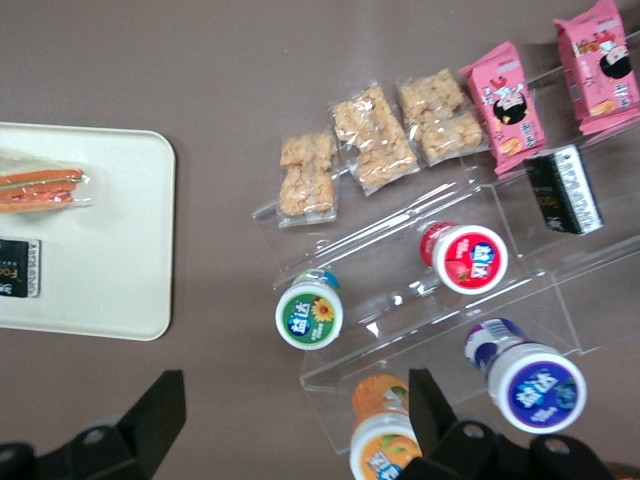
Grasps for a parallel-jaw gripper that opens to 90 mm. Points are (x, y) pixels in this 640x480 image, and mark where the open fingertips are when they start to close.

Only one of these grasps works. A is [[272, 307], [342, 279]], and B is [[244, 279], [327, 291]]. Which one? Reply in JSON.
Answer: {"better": "A", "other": "finger_hits_object"}

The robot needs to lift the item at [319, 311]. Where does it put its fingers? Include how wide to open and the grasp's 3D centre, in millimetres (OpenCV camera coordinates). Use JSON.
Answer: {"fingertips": [[272, 292], [352, 323]], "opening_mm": 76, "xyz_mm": [-10, 60, 343]}

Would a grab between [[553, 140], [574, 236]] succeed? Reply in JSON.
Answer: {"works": true}

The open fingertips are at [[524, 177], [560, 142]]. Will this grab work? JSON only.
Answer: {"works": true}

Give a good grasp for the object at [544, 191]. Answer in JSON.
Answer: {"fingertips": [[523, 205], [592, 173]]}

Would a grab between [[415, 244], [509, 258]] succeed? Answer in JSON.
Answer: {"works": true}

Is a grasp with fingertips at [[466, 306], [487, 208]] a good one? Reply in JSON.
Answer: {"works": true}

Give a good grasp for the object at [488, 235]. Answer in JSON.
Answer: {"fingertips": [[441, 295], [481, 215]]}

